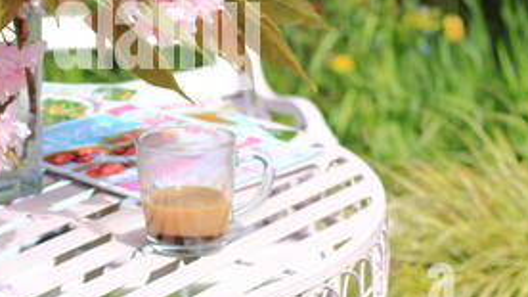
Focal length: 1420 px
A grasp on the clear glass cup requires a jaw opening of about 86 mm.
